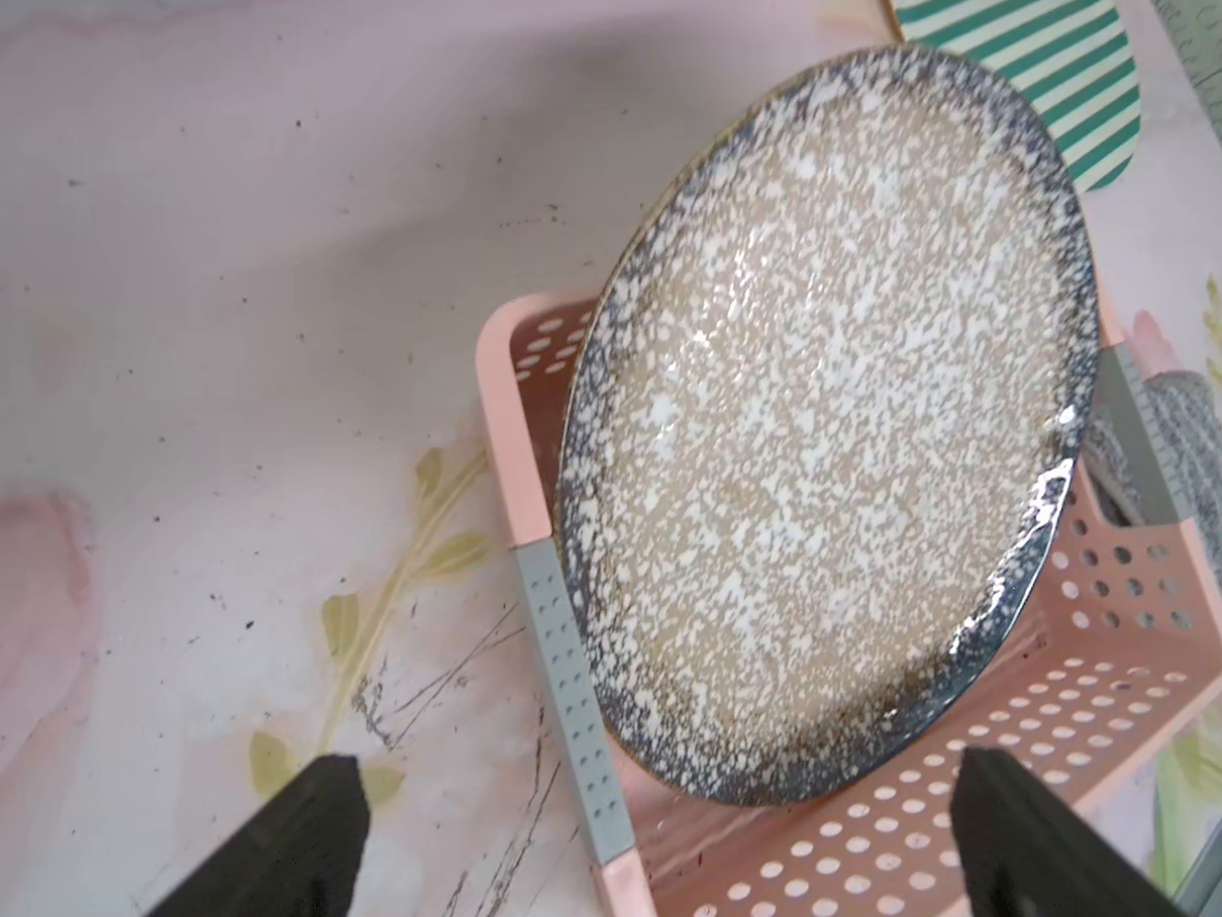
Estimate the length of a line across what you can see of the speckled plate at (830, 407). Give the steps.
Physical size ≈ 25.8 cm
Opposite edges: (717, 799), (928, 48)
Apparent size = √((928 − 717)² + (799 − 48)²) = 780 px
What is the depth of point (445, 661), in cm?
24.5
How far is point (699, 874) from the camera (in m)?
0.258
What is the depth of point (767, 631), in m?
0.262
